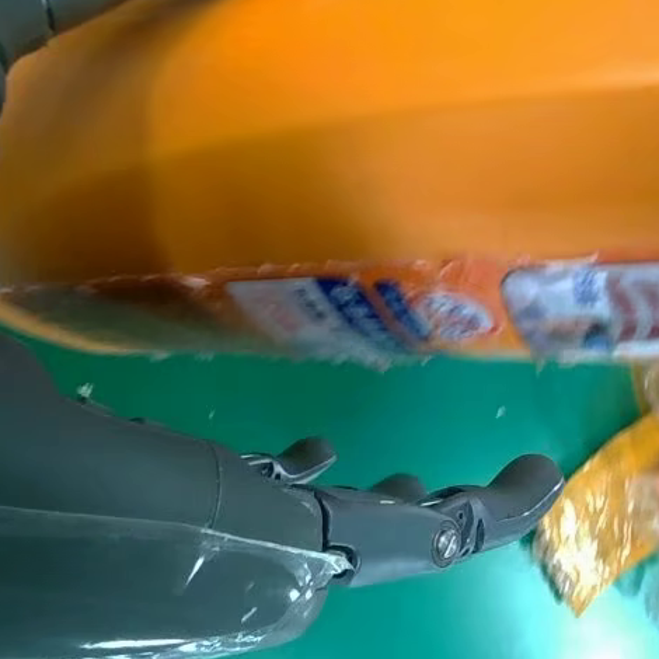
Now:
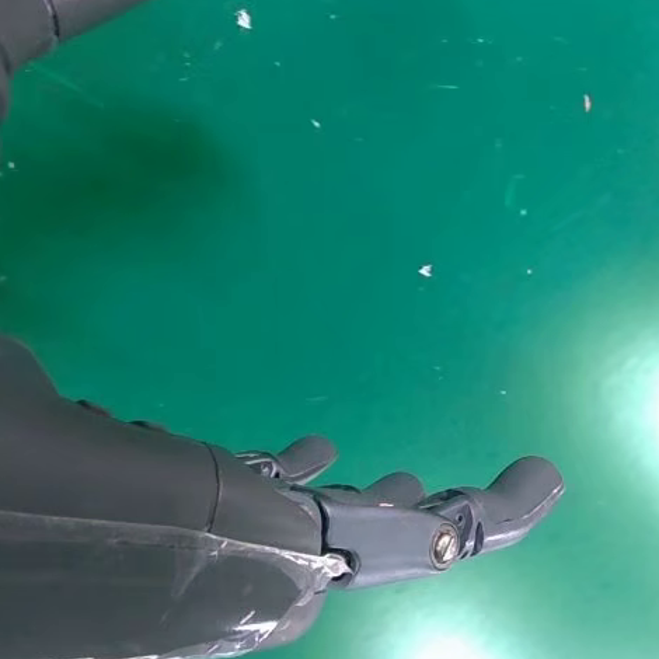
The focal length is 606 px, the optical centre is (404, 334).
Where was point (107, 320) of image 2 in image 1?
out of view
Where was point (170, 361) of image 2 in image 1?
out of view
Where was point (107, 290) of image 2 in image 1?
out of view
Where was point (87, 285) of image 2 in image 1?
out of view
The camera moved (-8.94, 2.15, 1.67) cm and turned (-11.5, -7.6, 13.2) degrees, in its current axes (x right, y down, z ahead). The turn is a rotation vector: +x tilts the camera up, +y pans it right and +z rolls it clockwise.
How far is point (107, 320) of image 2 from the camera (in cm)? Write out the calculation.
Match in image 1: out of view, so can't triangulate
Estimated depth ≈ 17.2 cm
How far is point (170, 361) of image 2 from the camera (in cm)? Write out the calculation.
Match in image 1: out of view, so can't triangulate
Estimated depth ≈ 18.5 cm
